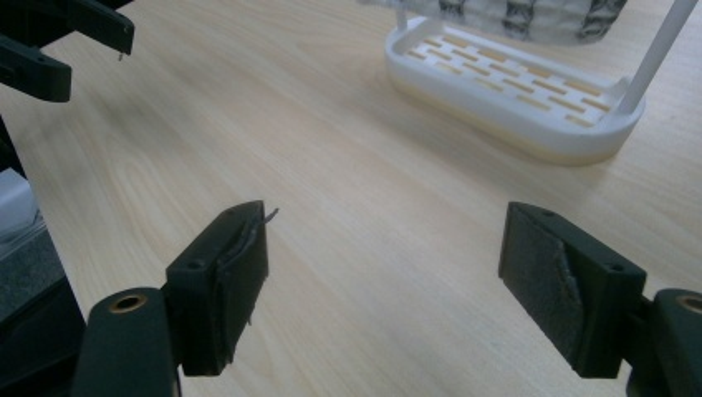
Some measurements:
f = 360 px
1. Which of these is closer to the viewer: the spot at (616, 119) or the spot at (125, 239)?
The spot at (616, 119).
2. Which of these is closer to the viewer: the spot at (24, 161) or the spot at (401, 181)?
The spot at (401, 181).
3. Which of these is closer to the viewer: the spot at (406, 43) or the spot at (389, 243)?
The spot at (389, 243).
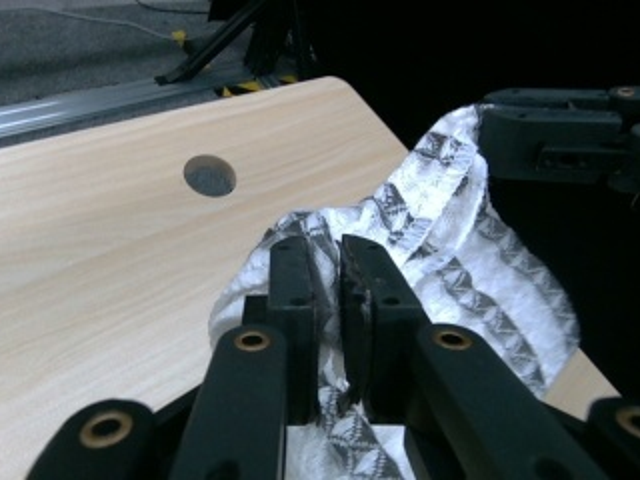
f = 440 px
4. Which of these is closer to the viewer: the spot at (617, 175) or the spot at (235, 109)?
The spot at (617, 175).
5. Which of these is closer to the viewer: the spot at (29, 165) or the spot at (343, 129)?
The spot at (29, 165).
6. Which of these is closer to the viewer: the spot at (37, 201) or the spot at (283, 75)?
The spot at (37, 201).
